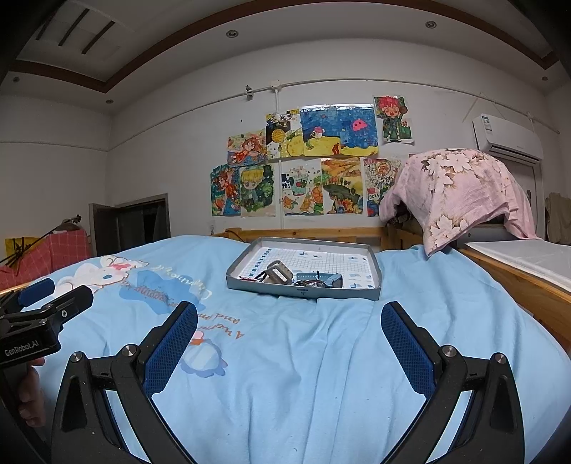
Which is nearest the camera out of the grey tray at pixel (342, 293) and pixel (342, 141)?
A) pixel (342, 141) B) the grey tray at pixel (342, 293)
Answer: B) the grey tray at pixel (342, 293)
does pixel (188, 266) sit further than 90 centimeters away from the lens
A) Yes B) No
Answer: B) No
Guess how far pixel (378, 131) is from the lens.
A) 55.7 centimeters B) 120.2 centimeters C) 259.7 centimeters
Answer: B) 120.2 centimeters
Which is closer to the camera if you compare pixel (364, 422) and pixel (341, 268)?
A) pixel (364, 422) B) pixel (341, 268)
Answer: A) pixel (364, 422)
Find the distance between pixel (343, 99) and the camera.
A) 36.4 centimeters B) 223.2 centimeters C) 66.6 centimeters D) 121.9 centimeters
Answer: D) 121.9 centimeters
